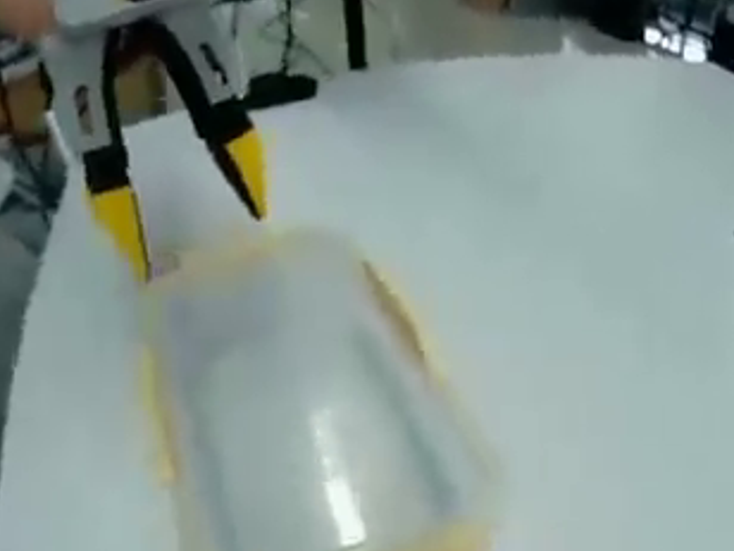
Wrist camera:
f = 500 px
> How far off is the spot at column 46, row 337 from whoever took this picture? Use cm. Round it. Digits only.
32
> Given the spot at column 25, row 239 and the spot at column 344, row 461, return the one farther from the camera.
spot at column 25, row 239
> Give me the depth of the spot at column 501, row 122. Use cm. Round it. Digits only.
53
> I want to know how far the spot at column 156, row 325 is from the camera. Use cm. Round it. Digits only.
32
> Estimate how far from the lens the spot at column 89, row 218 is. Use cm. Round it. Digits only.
45
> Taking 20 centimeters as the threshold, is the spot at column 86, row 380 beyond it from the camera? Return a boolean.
True
